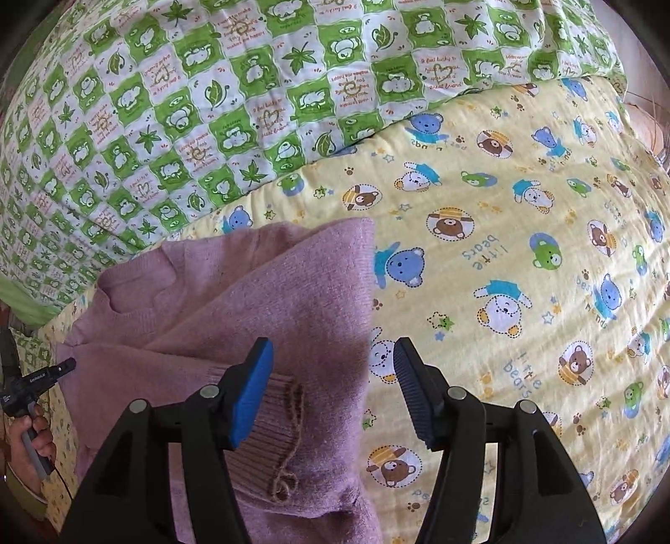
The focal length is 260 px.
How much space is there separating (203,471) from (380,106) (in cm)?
24.5

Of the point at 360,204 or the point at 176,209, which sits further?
the point at 176,209

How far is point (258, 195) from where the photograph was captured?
23.5cm

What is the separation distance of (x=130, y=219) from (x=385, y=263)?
29.3cm

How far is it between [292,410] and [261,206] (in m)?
0.181

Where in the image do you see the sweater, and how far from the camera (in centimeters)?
[272, 301], 14.7 centimeters

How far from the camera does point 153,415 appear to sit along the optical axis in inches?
2.41

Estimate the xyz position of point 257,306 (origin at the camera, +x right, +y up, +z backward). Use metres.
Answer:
(-0.045, -0.018, -0.150)

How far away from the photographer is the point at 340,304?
136 mm

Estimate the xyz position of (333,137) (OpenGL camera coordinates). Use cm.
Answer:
(0.2, 12.4, -20.7)

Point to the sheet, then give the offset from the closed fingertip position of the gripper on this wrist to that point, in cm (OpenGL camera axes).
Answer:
(523, 272), offset (11.3, 3.9, 0.6)

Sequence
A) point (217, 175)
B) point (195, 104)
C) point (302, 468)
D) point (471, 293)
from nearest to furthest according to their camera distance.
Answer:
point (302, 468), point (471, 293), point (195, 104), point (217, 175)

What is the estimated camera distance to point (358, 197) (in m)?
0.200

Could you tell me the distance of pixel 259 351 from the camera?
10.0 cm

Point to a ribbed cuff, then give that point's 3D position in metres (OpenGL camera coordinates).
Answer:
(272, 418), at (-0.031, -0.074, -0.116)

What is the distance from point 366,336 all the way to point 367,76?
0.203 metres

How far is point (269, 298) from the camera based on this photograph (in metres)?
0.148

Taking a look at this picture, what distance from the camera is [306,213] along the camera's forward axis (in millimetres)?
212

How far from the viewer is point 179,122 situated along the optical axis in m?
0.173

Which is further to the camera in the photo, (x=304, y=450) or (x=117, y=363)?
(x=117, y=363)
